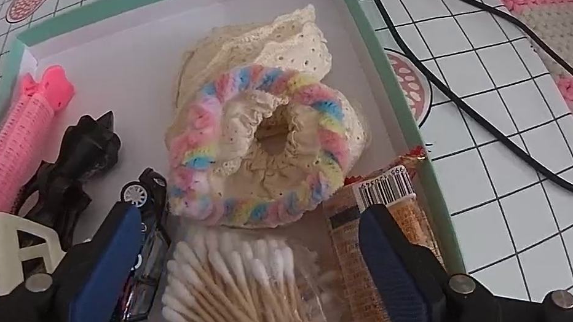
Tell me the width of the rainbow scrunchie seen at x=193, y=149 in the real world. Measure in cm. 5.9 cm
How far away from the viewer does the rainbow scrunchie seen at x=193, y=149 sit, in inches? 4.8 in
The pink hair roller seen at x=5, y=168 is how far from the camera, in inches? 6.6 in
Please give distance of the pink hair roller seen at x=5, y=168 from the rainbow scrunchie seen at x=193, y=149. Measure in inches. 4.7 in
